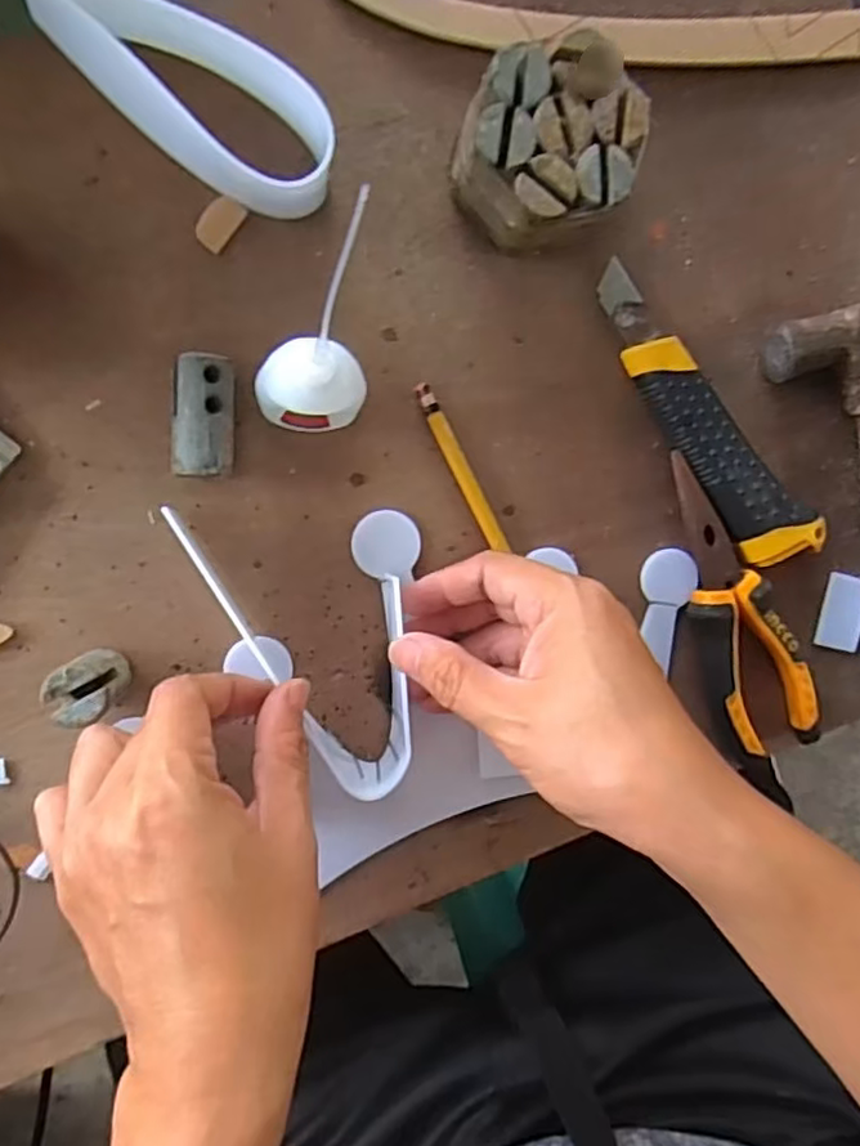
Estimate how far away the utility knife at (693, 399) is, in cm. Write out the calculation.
Edge pixels: (600, 276), (818, 551)
True span across the line of sight ~ 17.0 cm
Span in the image = sqrt((818 - 600)**2 + (551 - 276)**2) = 351 px
Focal length ~ 780 px
Depth = focal length * true span / span in the image = 780 * 17.0 / 351 = 37.8 cm
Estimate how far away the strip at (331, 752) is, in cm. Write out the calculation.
Edge pixels: (165, 504), (354, 799)
True span across the line of sight ~ 15.4 cm
Span in the image = sqrt((354 - 165)**2 + (799 - 504)**2) = 350 px
Depth = focal length * true span / span in the image = 780 * 15.4 / 350 = 34.3 cm
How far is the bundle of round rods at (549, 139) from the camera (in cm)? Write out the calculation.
Edge pixels: (549, 37), (549, 243)
True span across the line of sight ~ 8.9 cm
Span in the image = 243 - 37 = 206 px
Depth = focal length * true span / span in the image = 780 * 8.9 / 206 = 33.7 cm
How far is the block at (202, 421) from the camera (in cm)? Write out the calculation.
Edge pixels: (201, 352), (201, 477)
True span across the line of sight ~ 5.4 cm
Span in the image = 477 - 352 = 125 px
Depth = focal length * true span / span in the image = 780 * 5.4 / 125 = 33.7 cm
